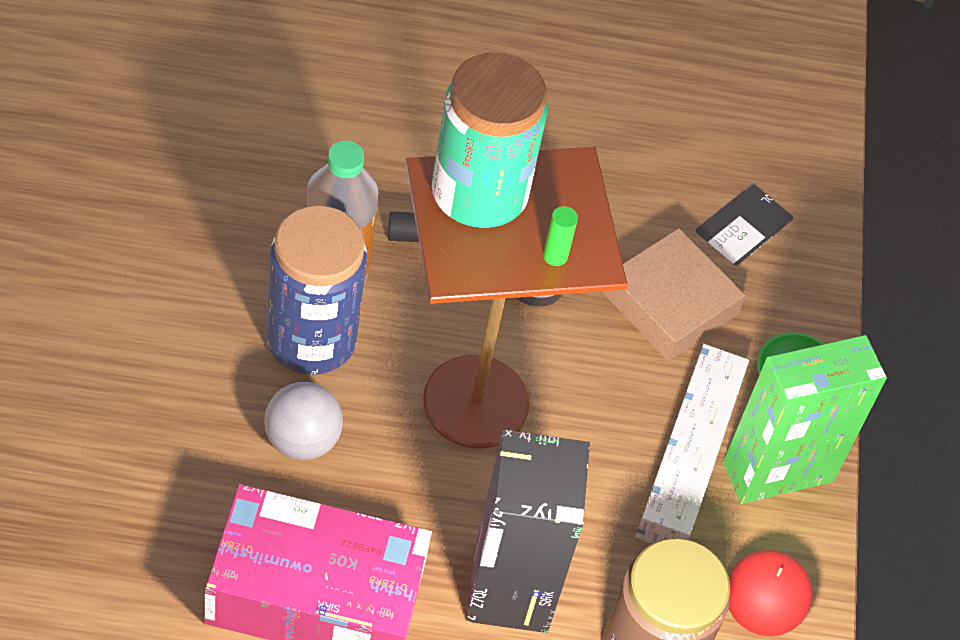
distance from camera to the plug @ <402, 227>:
2.01 metres
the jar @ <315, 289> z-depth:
1.83 metres
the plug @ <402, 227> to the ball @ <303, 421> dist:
0.25 metres
